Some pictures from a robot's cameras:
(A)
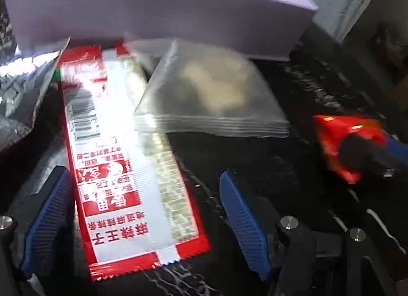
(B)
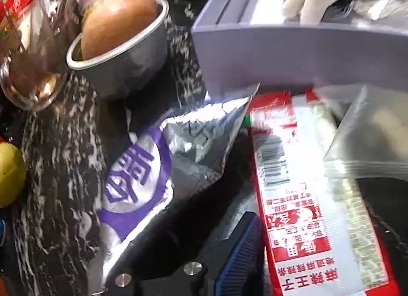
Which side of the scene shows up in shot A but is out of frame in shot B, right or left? right
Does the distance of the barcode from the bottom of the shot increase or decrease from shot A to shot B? decrease
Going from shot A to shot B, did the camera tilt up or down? up
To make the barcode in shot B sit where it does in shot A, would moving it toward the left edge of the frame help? yes
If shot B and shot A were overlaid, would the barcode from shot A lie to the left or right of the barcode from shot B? left
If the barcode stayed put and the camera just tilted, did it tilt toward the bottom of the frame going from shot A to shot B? no
